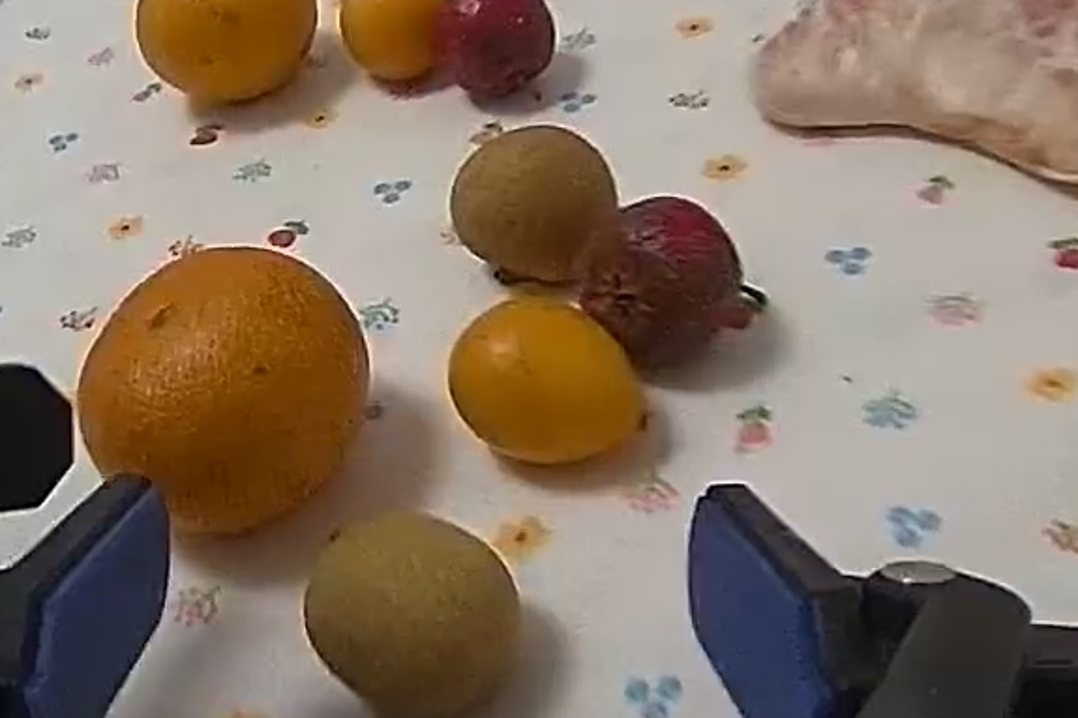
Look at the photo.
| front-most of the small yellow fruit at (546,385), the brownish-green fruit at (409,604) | brownish-green fruit |
